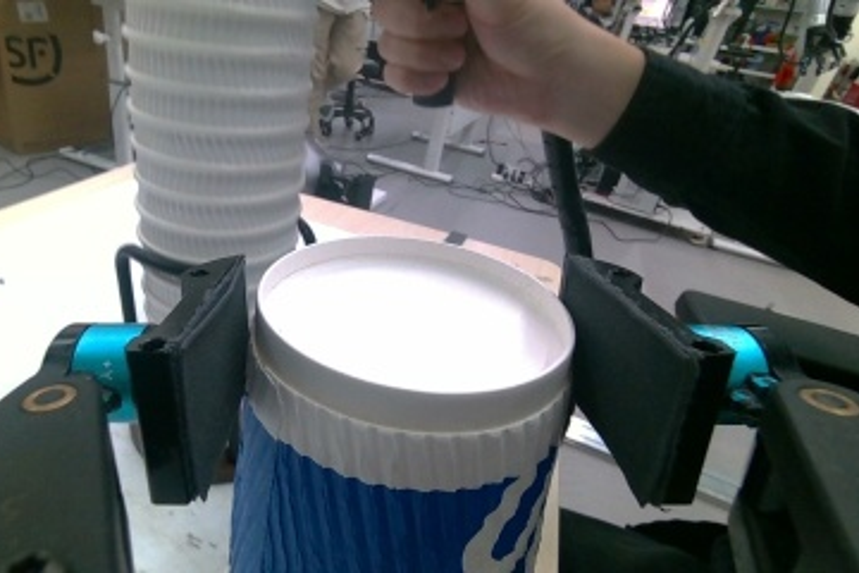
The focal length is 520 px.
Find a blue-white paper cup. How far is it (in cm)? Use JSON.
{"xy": [404, 407], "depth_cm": 7.5}
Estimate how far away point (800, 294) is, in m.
2.229
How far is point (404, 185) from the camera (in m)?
2.751
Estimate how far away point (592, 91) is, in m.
0.280
